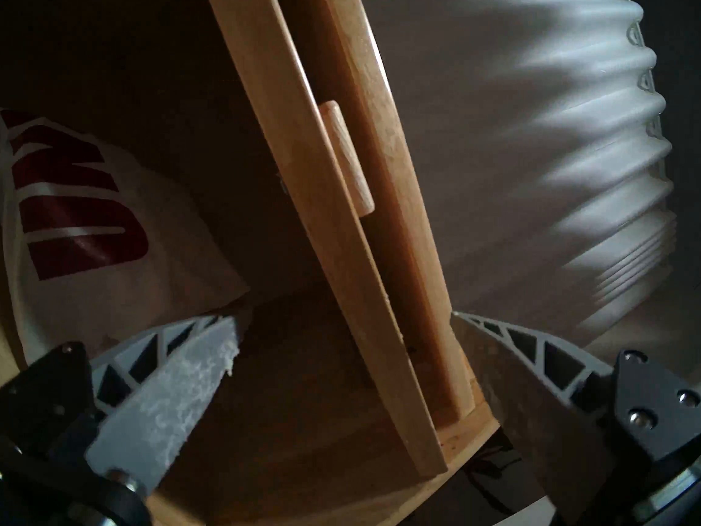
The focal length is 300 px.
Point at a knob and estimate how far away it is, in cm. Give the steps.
Location: (347, 156)
Opposite edges: (326, 101), (367, 214)
Size in pixels = √((367 − 326)² + (214 − 101)²) = 120 px
Physical size ≈ 4.0 cm
Distance = focal length × physical size ÷ size in pixels = 300 × 4.0 ÷ 120 = 10.0 cm
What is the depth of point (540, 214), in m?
1.15
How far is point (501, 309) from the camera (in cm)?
118.6
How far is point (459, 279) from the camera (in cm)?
111.9
